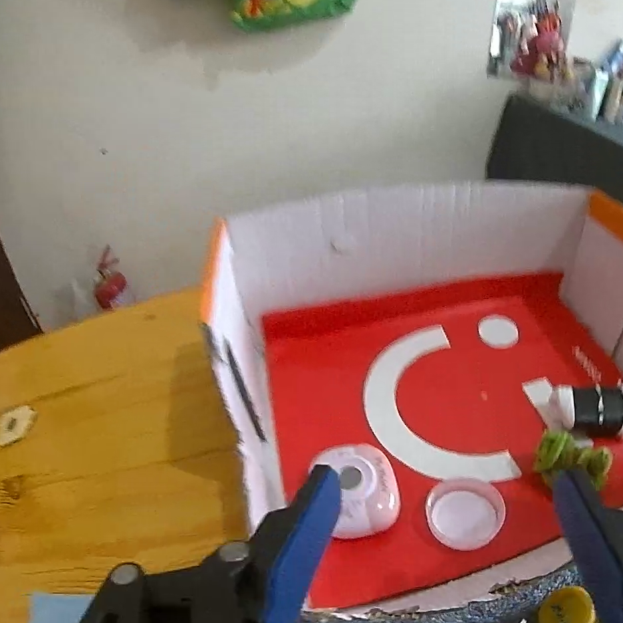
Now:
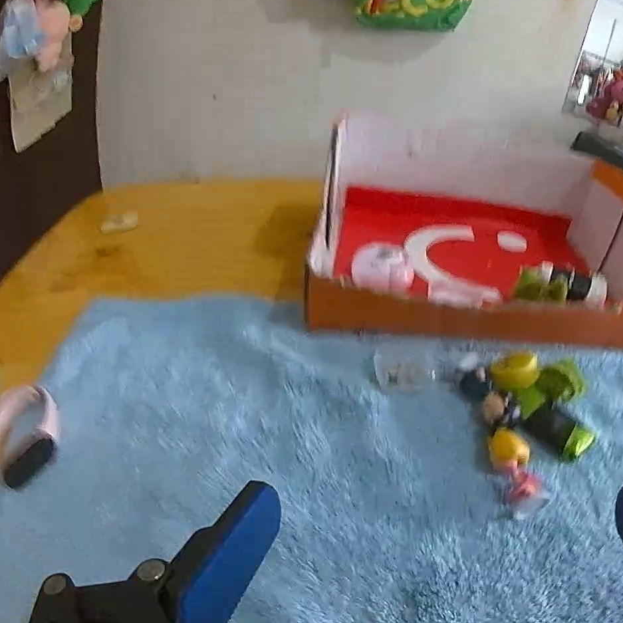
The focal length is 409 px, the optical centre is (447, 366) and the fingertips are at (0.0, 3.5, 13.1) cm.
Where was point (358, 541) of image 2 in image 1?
out of view
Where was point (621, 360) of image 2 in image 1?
out of view
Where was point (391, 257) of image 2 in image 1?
[362, 490]
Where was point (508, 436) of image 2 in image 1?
out of view
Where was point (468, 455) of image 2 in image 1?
out of view
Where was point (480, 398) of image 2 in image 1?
out of view
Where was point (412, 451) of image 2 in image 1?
out of view
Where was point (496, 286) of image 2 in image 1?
[506, 449]
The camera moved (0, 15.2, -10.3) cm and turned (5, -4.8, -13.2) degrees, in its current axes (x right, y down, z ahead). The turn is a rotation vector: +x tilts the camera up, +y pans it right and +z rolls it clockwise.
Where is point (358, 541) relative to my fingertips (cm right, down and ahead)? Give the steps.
Same point in image 1: out of view, so can't triangulate
Depth by eye ≈ 17.3 cm
Right of the camera ≈ -4.1 cm
Down from the camera ≈ 8.1 cm
From the fingertips = (right, down, depth) - fingertips = (-4.1, 8.1, 17.3) - (0.0, 3.5, 13.1) = (-4.1, 4.6, 4.2) cm
Would the fingertips close on that exact spot? no
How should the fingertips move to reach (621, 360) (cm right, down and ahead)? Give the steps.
Same point in image 1: out of view, so can't triangulate
Depth by eye ≈ 30.9 cm
Right of the camera ≈ 14.0 cm
Down from the camera ≈ -0.5 cm
From the fingertips = (right, down, depth) - fingertips = (14.0, -0.5, 30.9) - (0.0, 3.5, 13.1) = (14.0, -4.0, 17.8) cm
Would the fingertips close on that exact spot? no
